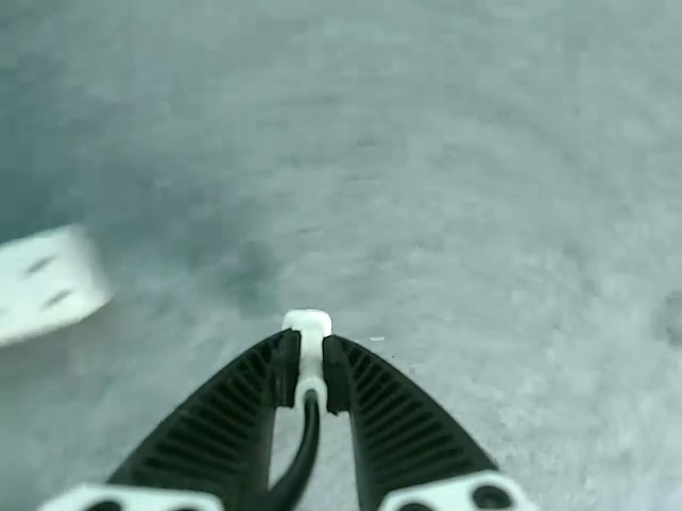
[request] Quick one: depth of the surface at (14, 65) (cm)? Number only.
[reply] 15.7
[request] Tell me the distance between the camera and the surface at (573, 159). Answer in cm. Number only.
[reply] 17.8
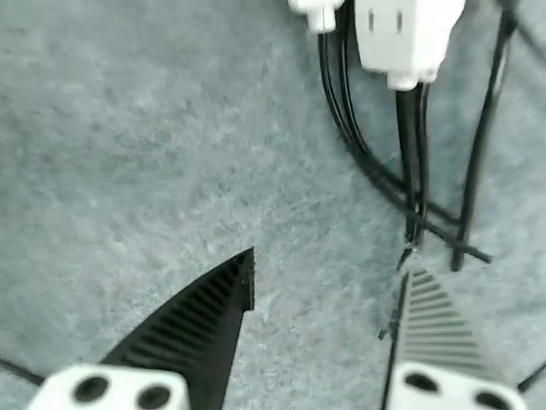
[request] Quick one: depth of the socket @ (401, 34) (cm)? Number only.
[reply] 12.6
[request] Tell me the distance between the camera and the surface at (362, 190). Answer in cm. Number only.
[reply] 17.7
